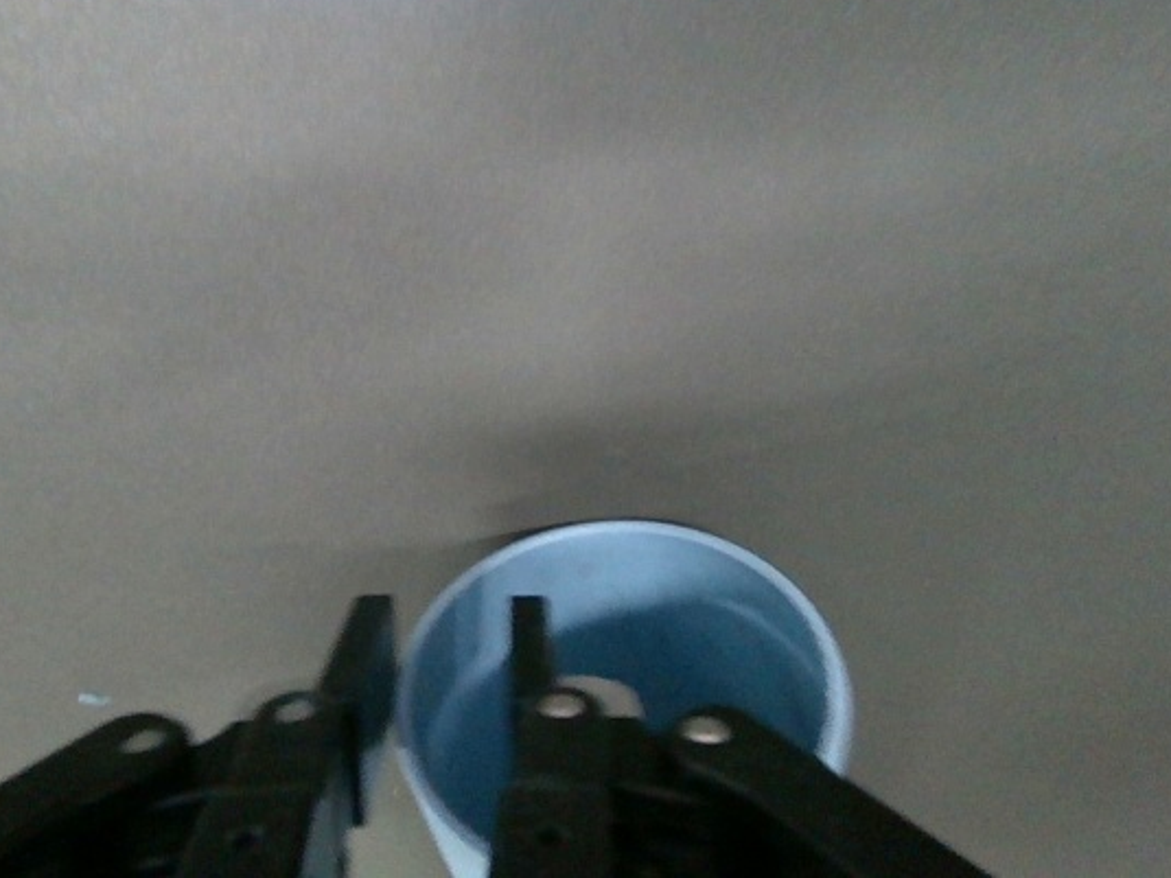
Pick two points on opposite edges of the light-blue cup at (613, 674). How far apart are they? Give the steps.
Physical span ~ 7.6 cm
Opposite edges: (397, 738), (819, 615)
Apparent span = sqrt((819 - 397)**2 + (738 - 615)**2) = 440 px
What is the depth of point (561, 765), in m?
0.101
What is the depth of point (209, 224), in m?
0.164
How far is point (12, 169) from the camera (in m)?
0.162
